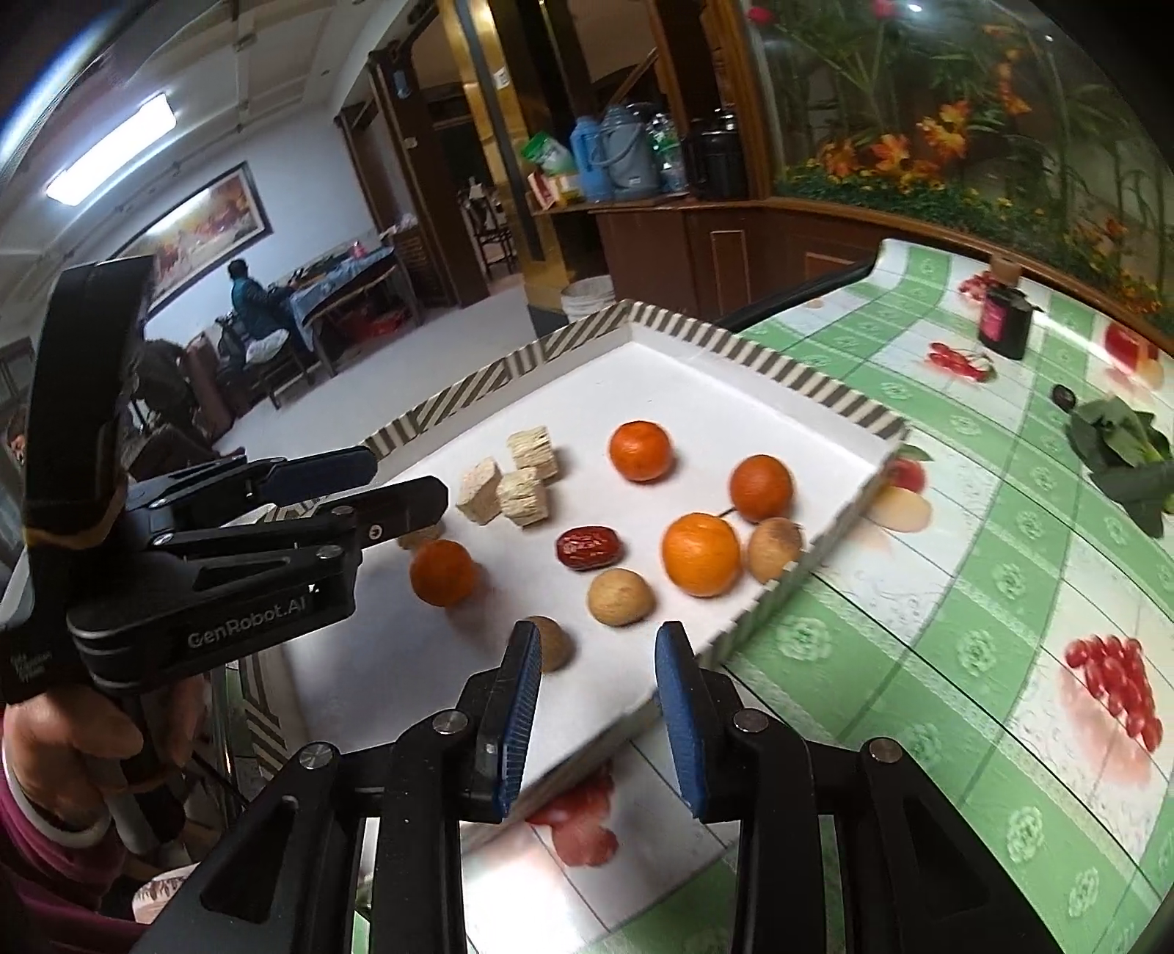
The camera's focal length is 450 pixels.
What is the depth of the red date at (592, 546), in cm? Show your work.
True span ~ 2.9 cm
Opposite edges: (556, 553), (622, 542)
Span in the image = sqrt((622 - 556)**2 + (553 - 542)**2) = 67 px
Depth = focal length * true span / span in the image = 450 * 2.9 / 67 = 19.5 cm
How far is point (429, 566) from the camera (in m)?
0.20
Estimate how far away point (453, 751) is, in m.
0.07
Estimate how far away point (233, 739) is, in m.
0.16
